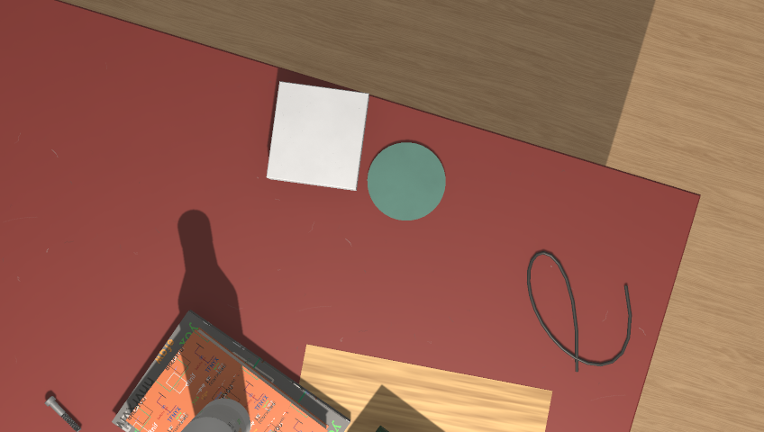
> Now find how far the point at column 408, row 426 is from the bolt at column 62, row 413. Measure in m.
They're about 0.40 metres apart.
> How far from the camera would you say the box at column 317, row 136 is? Measure in m.
Approximately 1.17 metres.
> What's the spatial distance between the book at column 212, row 381 and the point at column 192, row 220? Measure in m.
About 0.19 metres.
> Now find how far the point at column 177, row 322 is from the box at column 317, row 136. Measure in m.
~0.27 metres
> camera to the book at column 212, row 381 distance pls
Measure in m.
Somewhere near 1.16 metres.
> What's the camera depth reading for the bolt at column 62, row 413? Measure in m.
It's roughly 1.20 metres from the lens.
> Range to the point at column 411, row 163? Measure in m.
Depth: 1.21 metres.
